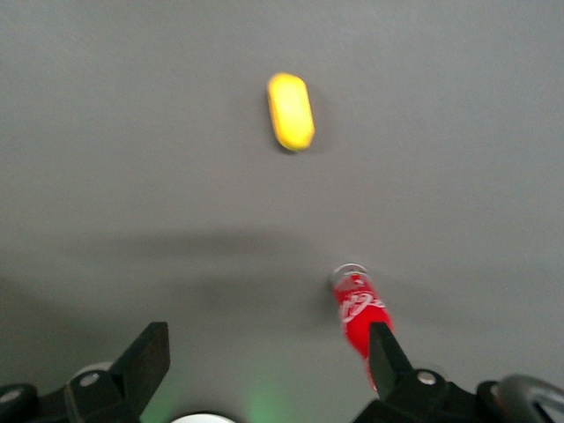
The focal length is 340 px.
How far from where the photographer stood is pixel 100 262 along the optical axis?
0.448 metres

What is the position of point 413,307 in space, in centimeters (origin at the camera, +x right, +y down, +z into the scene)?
(18.1, 13.6, 47.8)

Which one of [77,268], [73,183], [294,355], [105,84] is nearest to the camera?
[105,84]

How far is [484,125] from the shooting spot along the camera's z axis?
417 millimetres

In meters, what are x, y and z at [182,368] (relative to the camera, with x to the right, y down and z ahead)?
(-0.151, 0.230, 0.494)

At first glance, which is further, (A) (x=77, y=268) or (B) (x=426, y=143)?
(A) (x=77, y=268)

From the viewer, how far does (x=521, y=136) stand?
16.58 inches

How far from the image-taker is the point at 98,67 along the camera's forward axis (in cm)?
38.7

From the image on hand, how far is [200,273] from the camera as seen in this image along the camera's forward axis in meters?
0.456

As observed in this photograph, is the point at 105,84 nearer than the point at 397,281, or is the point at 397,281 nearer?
the point at 105,84

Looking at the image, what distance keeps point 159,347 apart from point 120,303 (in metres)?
0.386

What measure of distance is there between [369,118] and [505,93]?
167 millimetres

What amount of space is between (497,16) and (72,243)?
0.588 meters

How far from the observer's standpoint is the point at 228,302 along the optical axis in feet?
1.536

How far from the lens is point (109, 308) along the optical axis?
0.466 metres

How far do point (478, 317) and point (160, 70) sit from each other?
21.12 inches

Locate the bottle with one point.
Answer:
(360, 318)

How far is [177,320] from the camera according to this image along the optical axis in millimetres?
473
